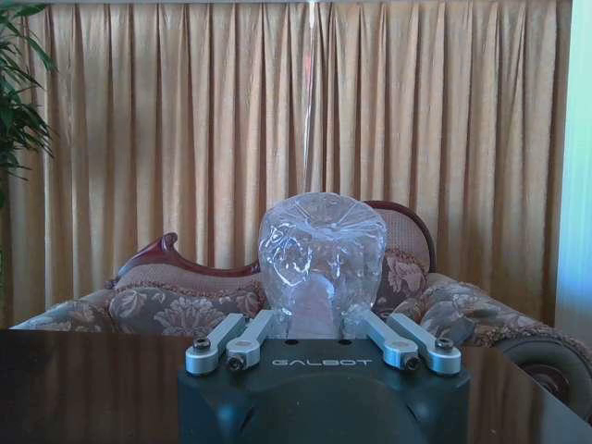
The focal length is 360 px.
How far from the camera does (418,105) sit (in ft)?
7.750

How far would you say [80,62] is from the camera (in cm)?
239.1

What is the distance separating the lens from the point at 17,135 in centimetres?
195.2

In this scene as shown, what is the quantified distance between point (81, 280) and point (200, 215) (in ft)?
3.083

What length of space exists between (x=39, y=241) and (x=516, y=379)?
2837mm

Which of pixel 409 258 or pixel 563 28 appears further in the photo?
pixel 563 28

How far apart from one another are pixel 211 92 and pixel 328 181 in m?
0.973

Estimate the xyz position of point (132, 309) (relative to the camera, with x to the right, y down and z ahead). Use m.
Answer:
(-0.706, 0.378, 1.599)

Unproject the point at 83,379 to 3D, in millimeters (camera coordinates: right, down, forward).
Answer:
(-309, 231, 533)

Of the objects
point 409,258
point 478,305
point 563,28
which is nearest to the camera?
point 478,305

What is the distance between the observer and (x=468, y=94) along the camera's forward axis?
7.670 feet

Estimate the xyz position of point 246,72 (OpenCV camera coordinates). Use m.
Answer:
(-0.297, -0.995, 2.364)

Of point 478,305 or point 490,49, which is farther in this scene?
point 490,49

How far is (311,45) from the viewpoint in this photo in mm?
2331

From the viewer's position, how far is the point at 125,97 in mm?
2400

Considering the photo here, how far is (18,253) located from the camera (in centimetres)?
246.7

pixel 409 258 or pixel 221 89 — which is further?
pixel 221 89

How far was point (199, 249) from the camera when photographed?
243.0 centimetres

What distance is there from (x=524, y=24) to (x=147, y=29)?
96.18 inches

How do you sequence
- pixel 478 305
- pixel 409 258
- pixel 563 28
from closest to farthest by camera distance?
pixel 478 305, pixel 409 258, pixel 563 28

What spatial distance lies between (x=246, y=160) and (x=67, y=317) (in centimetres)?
137.3

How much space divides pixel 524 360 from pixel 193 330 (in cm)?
122.9

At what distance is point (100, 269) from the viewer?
98.33 inches
